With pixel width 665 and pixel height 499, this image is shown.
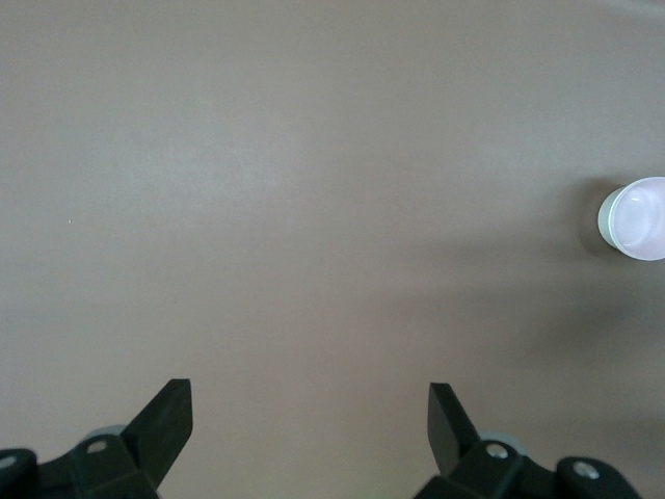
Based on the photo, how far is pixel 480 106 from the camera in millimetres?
604

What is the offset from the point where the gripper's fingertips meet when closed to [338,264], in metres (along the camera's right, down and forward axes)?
(0.014, -0.046, 0.467)

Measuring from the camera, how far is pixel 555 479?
0.330ft

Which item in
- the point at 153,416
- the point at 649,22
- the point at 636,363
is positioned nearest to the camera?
the point at 153,416

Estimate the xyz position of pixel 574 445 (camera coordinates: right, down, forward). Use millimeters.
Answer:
(392, 315, 657)

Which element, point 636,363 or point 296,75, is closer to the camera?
point 296,75

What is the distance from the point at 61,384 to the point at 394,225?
1.970ft

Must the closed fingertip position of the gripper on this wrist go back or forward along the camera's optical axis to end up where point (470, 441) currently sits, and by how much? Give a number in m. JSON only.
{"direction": "back", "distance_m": 0.049}

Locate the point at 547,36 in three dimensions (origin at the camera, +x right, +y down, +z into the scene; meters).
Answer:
(0.314, -0.322, 0.593)

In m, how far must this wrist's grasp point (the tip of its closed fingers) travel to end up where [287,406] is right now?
0.53

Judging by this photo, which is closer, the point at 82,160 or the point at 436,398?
the point at 436,398

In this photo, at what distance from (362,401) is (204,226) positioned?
37.8cm

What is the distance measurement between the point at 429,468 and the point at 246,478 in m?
0.31

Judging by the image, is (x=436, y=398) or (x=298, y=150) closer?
(x=436, y=398)

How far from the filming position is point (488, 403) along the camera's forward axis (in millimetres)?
651

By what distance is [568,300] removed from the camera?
633mm

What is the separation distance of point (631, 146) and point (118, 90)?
784 mm

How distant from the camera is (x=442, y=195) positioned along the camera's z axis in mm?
618

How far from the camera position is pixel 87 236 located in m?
0.63

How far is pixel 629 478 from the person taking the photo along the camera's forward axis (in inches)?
26.03

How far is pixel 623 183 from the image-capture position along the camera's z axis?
2.013 ft

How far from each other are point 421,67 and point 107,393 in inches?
28.28

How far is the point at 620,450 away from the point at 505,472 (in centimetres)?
75.3

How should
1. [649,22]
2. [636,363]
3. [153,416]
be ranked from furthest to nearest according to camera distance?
[636,363]
[649,22]
[153,416]

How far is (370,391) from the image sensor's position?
651 millimetres

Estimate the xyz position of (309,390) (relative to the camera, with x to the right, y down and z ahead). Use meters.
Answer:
(-0.043, 0.221, 0.653)

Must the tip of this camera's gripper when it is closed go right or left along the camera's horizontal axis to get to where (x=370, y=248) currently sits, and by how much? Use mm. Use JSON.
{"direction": "right", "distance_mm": 64}
